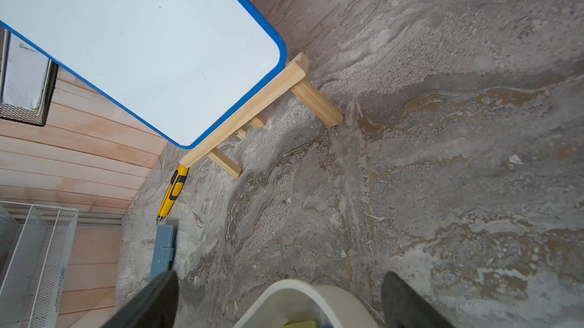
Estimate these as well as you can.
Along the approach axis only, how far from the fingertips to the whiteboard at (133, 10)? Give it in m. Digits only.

0.175

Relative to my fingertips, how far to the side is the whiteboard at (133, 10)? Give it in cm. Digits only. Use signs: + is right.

-13.0

